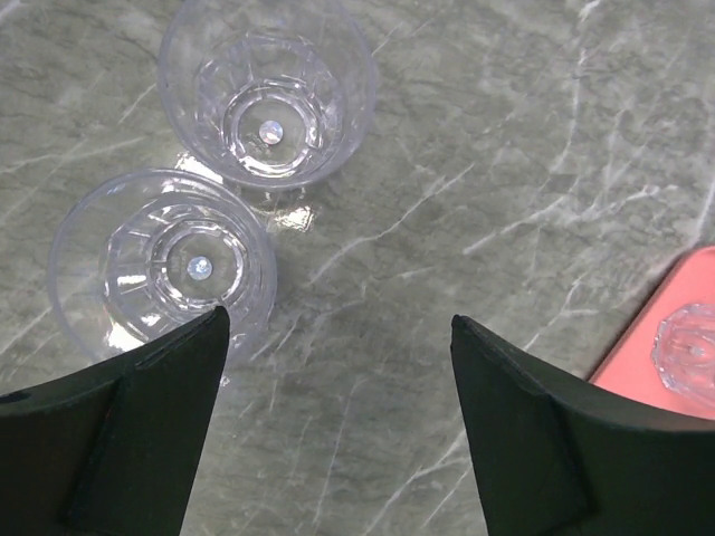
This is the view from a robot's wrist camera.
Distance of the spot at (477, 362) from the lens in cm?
Depth: 11.7 cm.

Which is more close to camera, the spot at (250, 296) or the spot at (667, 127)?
The spot at (250, 296) is in front.

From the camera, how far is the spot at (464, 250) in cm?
That's 28.3 cm.

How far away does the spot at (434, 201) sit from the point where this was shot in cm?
About 27.7 cm from the camera.

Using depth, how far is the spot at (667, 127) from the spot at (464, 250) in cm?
About 17.6 cm, straight-line.

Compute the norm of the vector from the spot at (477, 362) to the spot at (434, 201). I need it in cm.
I'd say 17.5 cm.

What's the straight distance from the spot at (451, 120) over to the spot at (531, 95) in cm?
I get 5.9 cm.

